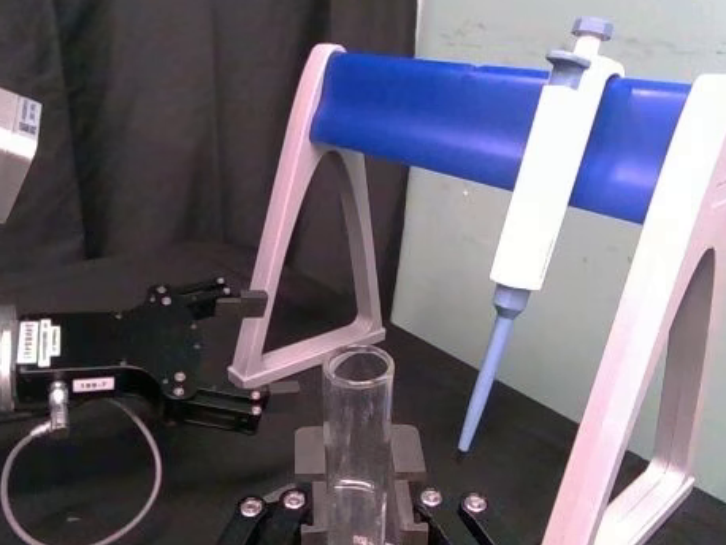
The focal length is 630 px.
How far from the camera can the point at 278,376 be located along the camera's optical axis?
54.2cm

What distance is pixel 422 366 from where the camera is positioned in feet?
1.916

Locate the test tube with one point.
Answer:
(359, 425)

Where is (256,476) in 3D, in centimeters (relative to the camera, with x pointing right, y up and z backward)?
(-7.3, -13.9, -42.6)

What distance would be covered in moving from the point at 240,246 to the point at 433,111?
503 mm

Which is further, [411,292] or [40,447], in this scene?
[411,292]

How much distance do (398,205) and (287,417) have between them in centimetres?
59.1

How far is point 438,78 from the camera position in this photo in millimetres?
400

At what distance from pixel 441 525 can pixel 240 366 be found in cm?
41.1

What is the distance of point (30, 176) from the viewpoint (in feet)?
2.257

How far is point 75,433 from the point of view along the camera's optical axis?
0.444 m

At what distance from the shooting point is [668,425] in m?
0.424

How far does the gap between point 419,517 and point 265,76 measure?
76.7 centimetres

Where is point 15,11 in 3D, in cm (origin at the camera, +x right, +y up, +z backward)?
(-36.1, 27.2, -60.6)

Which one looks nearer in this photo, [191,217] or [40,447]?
[40,447]

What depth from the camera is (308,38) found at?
32.86 inches

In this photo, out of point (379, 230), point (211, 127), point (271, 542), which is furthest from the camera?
point (379, 230)

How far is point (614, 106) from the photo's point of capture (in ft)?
1.064
